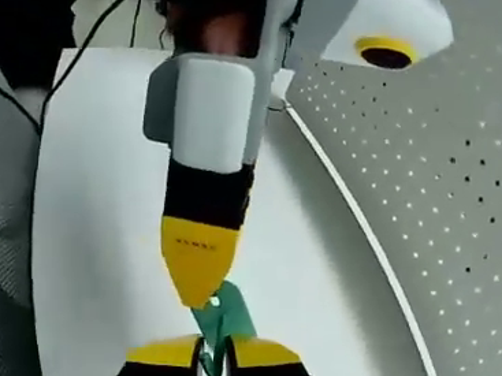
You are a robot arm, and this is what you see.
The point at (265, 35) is 20 cm above the table.
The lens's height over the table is 22 cm.
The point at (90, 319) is 0 cm above the table.
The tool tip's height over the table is 10 cm.
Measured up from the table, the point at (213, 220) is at 15 cm.
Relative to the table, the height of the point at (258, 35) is 20 cm.
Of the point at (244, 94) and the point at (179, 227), the point at (179, 227) is lower.
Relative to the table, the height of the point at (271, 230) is 0 cm.
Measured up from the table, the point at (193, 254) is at 13 cm.
